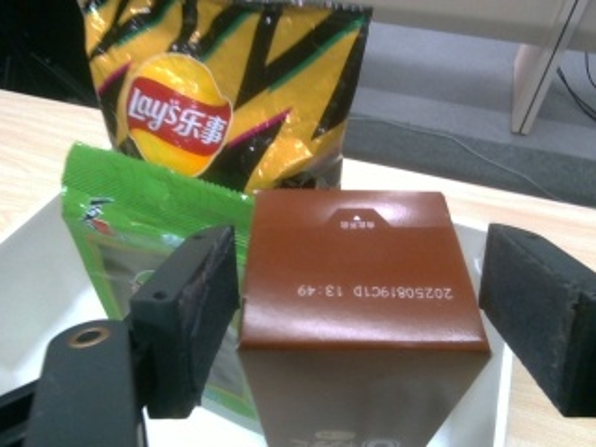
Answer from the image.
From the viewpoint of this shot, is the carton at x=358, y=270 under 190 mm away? Yes.
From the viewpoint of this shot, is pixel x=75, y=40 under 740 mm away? No.
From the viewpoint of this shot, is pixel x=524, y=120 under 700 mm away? No.
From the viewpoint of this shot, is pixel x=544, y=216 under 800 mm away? Yes.
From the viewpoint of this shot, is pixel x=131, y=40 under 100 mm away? No.
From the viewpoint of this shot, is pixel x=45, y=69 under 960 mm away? No.
